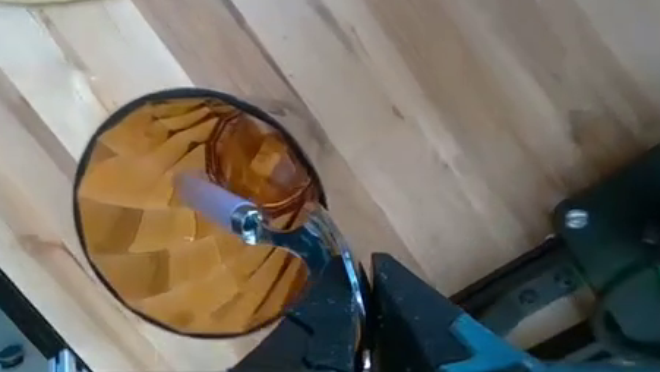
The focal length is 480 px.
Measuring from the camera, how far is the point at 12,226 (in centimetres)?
29.8

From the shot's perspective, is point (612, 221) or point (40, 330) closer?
point (612, 221)

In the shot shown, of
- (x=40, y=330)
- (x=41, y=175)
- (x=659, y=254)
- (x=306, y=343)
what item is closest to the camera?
(x=306, y=343)

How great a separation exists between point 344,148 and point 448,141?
5.7 centimetres

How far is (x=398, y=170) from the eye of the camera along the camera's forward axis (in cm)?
27.0

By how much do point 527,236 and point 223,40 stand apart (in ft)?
0.665

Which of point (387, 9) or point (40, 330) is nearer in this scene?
point (387, 9)

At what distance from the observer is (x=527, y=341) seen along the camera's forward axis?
0.886ft

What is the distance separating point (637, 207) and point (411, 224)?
0.112m

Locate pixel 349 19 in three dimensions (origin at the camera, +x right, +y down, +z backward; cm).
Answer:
(1.0, -8.7, -25.1)

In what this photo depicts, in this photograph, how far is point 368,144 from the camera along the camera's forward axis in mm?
267

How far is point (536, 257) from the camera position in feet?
0.878

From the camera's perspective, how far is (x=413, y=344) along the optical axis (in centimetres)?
6.7

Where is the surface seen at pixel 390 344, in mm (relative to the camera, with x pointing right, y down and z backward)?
(10, 26, -79)

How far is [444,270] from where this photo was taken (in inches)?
11.13

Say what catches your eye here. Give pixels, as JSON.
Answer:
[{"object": "metal spoon", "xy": [261, 229]}]

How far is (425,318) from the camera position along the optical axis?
0.240ft

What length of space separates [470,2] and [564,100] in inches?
2.81
